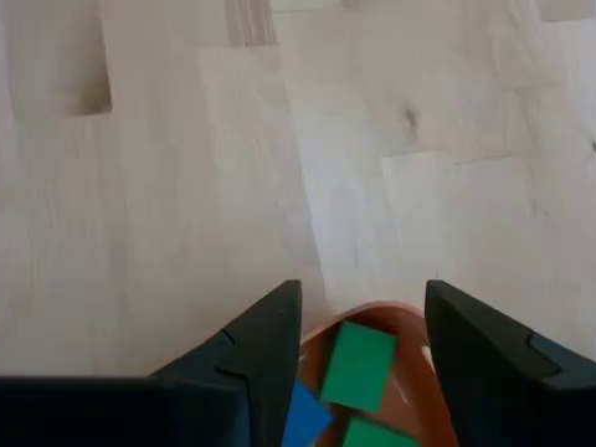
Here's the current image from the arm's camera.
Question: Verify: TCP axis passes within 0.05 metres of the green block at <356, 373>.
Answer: no

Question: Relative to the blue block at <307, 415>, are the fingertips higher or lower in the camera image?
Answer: In the camera image, the fingertips appear higher than the blue block at <307, 415>.

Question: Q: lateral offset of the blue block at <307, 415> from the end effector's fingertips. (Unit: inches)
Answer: 0.8 inches left to line up with the blue block at <307, 415>.

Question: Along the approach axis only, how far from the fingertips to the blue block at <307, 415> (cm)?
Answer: Looks like 4.8 centimetres.

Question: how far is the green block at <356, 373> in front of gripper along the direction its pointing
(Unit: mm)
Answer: 65 millimetres forward.

